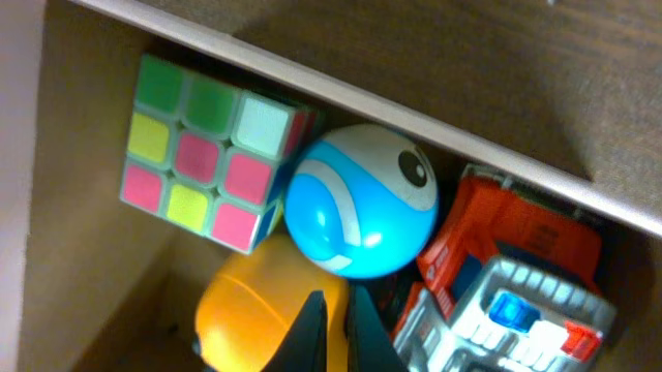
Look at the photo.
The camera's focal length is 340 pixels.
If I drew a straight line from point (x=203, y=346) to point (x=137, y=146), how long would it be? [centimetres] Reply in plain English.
Approximately 7.7 centimeters.
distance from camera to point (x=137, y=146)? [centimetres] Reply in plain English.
Roughly 11.4 centimeters from the viewpoint.
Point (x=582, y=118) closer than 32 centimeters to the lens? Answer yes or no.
Yes.
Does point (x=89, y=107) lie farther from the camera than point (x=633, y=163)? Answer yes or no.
No.
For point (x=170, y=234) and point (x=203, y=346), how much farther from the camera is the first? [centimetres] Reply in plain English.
Around 5.9 centimeters deeper.
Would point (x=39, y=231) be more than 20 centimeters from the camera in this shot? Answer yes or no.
No.
